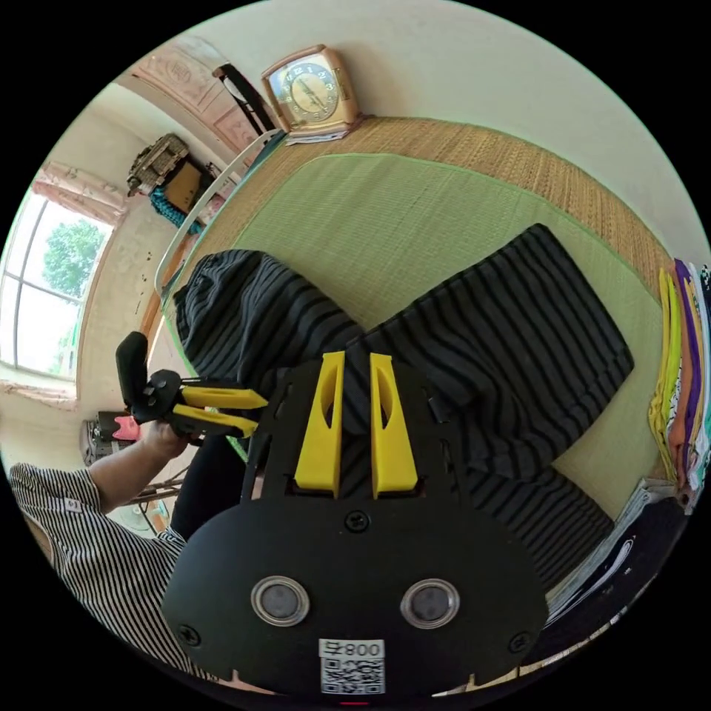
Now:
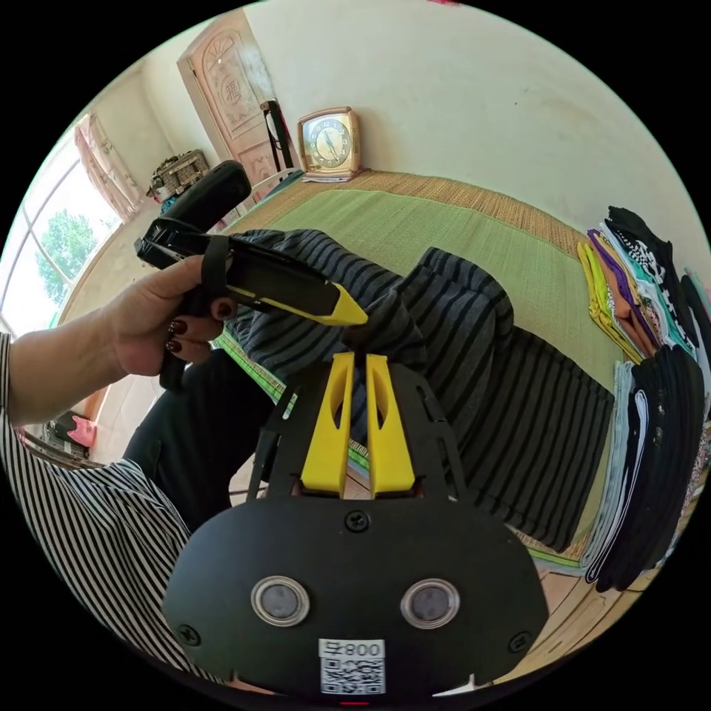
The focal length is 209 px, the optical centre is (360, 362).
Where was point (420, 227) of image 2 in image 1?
[456, 237]
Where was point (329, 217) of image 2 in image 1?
[318, 212]
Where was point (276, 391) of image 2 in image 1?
hidden
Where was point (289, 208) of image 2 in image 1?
[270, 193]
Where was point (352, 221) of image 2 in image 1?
[350, 223]
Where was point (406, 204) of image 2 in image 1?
[433, 180]
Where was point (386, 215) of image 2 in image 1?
[401, 209]
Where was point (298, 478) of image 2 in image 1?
on the gripper
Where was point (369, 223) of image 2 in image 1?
[375, 227]
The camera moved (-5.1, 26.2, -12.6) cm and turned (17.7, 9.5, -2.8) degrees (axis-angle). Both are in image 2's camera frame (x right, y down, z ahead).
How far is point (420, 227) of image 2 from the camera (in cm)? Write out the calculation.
Match in image 1: (456, 237)
Lens distortion: too large to triangulate
Depth ~ 47.2 cm
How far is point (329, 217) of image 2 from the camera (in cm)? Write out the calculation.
Match in image 1: (318, 212)
Lens distortion: too large to triangulate
Depth ~ 57.8 cm
